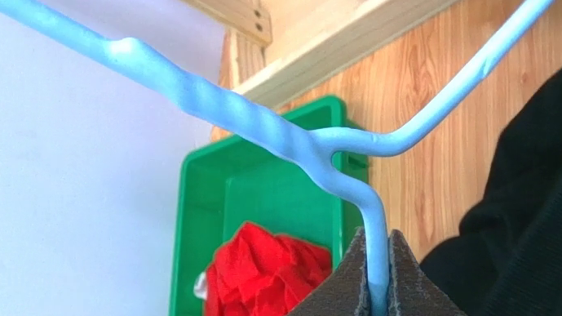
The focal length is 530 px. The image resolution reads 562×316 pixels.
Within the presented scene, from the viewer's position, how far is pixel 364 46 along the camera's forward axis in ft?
1.885

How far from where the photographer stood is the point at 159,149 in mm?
704

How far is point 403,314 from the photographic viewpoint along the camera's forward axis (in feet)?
0.283

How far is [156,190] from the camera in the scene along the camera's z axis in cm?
68.9

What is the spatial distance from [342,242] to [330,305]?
37.5cm

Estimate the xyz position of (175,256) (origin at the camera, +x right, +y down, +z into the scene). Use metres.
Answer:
(-0.116, 0.113, 0.631)

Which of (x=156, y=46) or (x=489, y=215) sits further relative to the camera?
(x=156, y=46)

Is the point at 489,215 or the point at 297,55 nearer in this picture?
the point at 489,215

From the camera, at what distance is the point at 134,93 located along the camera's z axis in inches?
27.41

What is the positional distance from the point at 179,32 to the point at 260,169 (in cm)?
23.7

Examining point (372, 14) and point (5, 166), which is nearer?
point (372, 14)

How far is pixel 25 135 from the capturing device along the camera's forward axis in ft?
1.974

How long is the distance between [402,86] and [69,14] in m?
0.390

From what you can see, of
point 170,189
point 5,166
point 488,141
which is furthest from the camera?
point 170,189

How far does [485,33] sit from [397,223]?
200 millimetres

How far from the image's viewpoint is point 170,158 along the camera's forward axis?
0.712 m

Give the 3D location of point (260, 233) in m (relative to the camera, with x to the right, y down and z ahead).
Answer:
(-0.019, 0.079, 0.559)

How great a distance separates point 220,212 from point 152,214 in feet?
0.261

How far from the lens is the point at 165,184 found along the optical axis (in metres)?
0.701

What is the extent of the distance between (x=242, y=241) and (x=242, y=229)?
1.4 centimetres

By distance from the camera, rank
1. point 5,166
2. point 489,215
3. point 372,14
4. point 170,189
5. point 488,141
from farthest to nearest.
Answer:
point 170,189 → point 5,166 → point 372,14 → point 488,141 → point 489,215

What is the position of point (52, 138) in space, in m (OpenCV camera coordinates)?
(-0.237, -0.020, 0.618)

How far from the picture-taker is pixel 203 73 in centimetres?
77.4
